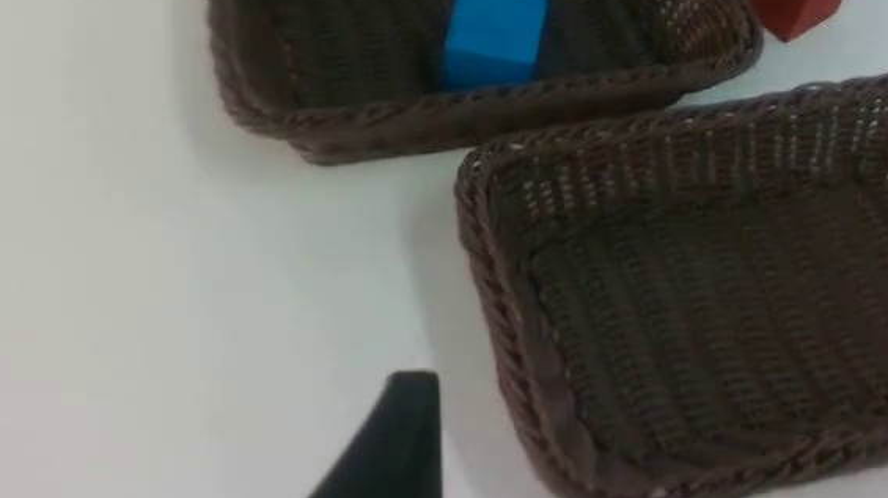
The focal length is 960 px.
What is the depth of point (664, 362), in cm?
46.6
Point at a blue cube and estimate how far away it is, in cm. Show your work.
Pixel: (497, 24)
Endpoints: (449, 31), (538, 49)
Size in the image = sqrt((538 - 449)^2 + (49 - 31)^2) = 91 px
True size ≈ 4.9 cm
Depth = focal length * true size / size in the image = 960 * 4.9 / 91 = 51.7 cm
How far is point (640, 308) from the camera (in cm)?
48.3
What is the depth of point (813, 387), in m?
0.464
